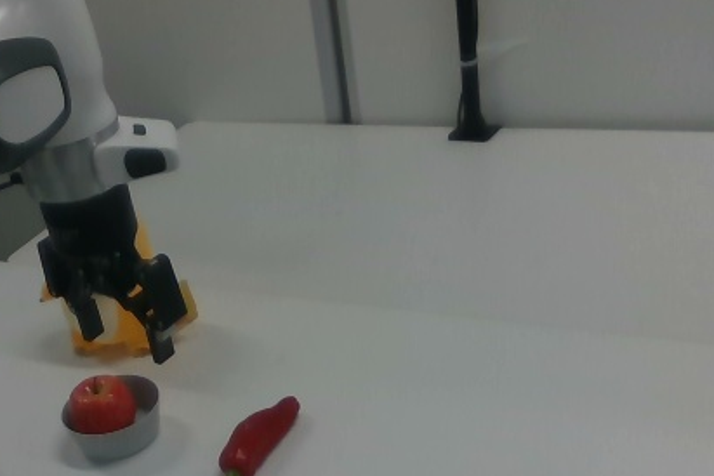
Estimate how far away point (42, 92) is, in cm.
74.6
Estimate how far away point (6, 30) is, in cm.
73.8
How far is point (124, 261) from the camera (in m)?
0.882
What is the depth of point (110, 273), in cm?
89.8
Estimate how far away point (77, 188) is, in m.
0.830
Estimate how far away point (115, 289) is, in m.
0.896
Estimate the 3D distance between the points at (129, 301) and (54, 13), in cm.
24.5
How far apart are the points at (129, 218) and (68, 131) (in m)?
0.099
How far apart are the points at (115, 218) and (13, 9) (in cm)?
18.7
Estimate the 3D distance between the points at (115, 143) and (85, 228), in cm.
7.6
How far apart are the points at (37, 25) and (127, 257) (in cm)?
20.7
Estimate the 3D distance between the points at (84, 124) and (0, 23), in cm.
10.3
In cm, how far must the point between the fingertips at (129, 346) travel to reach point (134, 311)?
6.9
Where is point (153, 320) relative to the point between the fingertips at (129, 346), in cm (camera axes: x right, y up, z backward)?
2.8, 2.2, 6.3
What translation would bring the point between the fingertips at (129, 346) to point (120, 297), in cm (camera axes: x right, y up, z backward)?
0.0, 4.1, 6.6
